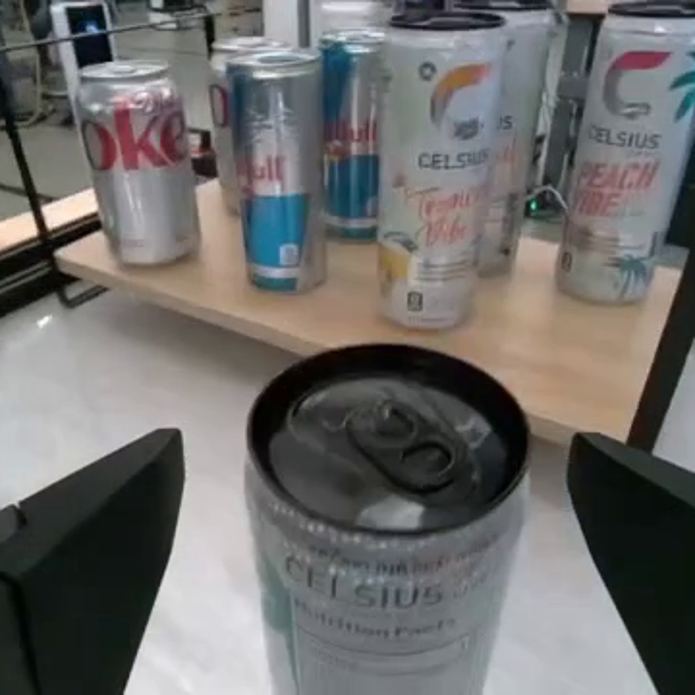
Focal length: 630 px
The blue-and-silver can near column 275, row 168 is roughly 46 millimeters across.
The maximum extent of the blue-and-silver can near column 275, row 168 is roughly 134 millimeters.
